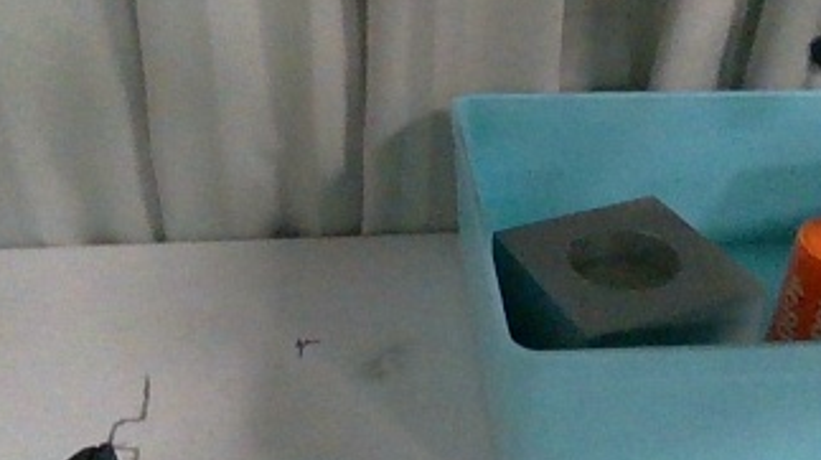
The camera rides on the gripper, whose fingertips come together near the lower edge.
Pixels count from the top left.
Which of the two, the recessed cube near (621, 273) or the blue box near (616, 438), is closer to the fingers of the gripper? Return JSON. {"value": "blue box"}
